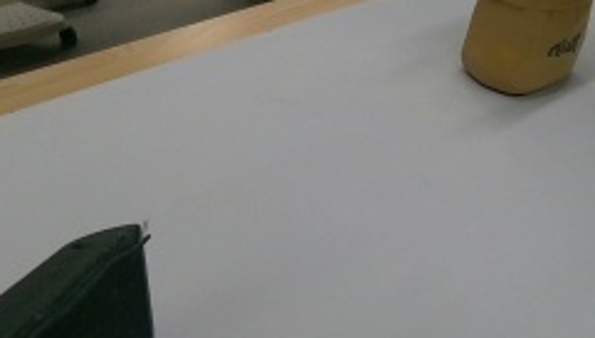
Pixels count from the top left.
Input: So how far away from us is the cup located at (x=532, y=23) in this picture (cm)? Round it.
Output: 33 cm
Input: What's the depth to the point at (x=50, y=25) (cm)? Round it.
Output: 175 cm
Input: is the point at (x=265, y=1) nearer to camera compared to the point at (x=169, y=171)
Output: no
